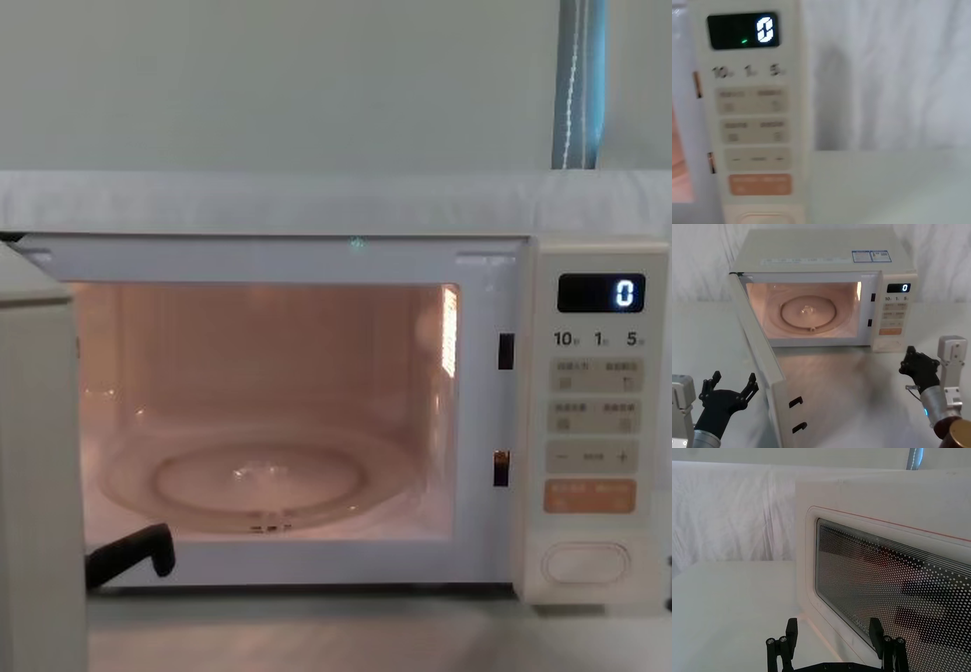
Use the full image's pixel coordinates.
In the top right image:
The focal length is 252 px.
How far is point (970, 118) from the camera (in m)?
0.519
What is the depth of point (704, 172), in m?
0.235
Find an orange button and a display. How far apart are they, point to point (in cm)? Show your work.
Orange button: pixel (760, 184), depth ≈ 23.4 cm
Display: pixel (742, 30), depth ≈ 18.0 cm
Gap across the image ≈ 11.9 cm
Depth gap = 23.4 - 18.0 = 5.4 cm
Distance = sqrt(gap across the image^2 + depth gap^2) = sqrt(11.9^2 + 5.4^2) = 13.1 cm
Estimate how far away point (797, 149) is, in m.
0.218
